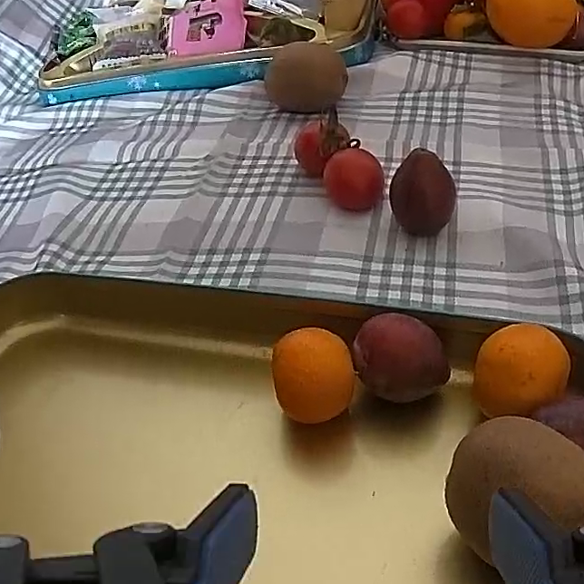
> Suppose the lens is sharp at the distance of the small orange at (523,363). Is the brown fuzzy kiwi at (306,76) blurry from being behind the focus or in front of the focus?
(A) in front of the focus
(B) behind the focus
B
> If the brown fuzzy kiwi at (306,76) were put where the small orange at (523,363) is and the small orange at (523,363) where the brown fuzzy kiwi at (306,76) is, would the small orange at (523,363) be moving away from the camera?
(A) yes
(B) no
A
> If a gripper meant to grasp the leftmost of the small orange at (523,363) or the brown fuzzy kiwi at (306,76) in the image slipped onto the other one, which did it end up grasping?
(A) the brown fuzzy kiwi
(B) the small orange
B
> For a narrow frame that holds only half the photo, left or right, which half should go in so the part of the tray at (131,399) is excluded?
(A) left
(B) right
B
